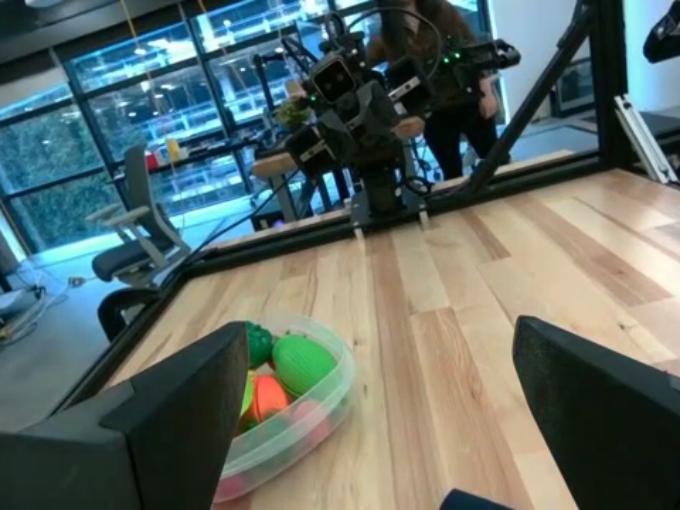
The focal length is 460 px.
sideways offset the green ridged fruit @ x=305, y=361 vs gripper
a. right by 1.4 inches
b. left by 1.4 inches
b. left by 1.4 inches

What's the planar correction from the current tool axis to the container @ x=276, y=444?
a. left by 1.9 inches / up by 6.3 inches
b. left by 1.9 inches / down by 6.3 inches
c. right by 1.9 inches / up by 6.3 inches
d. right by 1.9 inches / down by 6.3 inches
b. left by 1.9 inches / down by 6.3 inches

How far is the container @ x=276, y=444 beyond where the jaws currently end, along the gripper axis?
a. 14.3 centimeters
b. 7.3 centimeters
a. 14.3 centimeters

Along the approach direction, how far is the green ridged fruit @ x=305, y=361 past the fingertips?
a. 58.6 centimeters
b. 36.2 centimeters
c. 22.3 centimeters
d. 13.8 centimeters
c. 22.3 centimeters

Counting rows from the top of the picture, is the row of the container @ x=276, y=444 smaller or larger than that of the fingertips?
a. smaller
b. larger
b. larger

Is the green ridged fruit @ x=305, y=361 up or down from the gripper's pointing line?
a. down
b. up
a. down

